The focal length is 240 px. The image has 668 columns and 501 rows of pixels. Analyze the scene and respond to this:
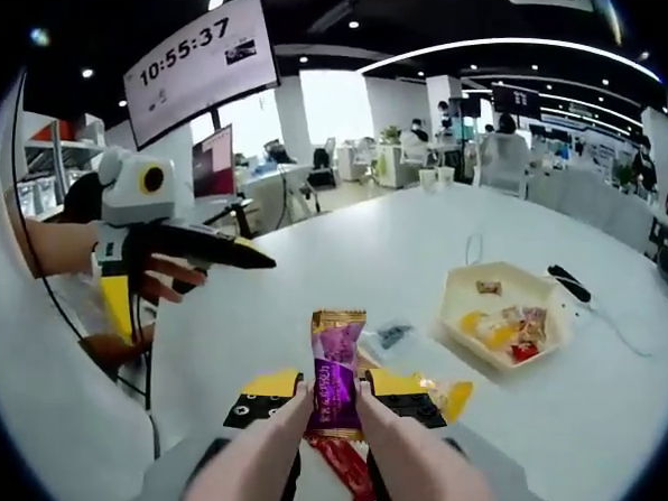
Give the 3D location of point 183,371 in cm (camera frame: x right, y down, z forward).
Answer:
(-22.3, 17.5, 26.4)

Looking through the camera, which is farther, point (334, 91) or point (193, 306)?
point (334, 91)

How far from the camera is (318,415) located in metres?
0.10

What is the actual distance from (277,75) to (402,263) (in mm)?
562

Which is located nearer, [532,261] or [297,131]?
[532,261]

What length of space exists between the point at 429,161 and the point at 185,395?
375.2cm

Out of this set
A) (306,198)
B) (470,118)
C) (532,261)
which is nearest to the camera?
(532,261)

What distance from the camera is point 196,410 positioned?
0.681 feet

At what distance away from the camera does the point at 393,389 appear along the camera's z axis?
0.08m

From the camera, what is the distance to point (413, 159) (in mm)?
3227

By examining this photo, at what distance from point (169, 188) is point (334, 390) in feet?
0.74

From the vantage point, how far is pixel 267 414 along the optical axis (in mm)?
66

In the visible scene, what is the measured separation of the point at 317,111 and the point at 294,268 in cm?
508.3

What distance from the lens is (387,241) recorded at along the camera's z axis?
0.53 metres

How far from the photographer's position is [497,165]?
5.417 ft

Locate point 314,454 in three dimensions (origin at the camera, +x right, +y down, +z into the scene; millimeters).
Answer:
(-19, 194, 164)

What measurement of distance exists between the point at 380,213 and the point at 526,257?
0.43 m

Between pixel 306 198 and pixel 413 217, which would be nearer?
pixel 413 217

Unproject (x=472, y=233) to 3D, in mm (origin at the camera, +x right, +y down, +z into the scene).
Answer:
(339, -45, 512)

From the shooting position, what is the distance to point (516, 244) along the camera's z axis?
1.425 ft

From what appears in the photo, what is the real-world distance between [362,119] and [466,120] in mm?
2695

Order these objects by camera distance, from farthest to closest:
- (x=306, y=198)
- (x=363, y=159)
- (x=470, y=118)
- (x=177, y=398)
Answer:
(x=363, y=159) > (x=470, y=118) > (x=306, y=198) > (x=177, y=398)

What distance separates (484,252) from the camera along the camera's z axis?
431 mm
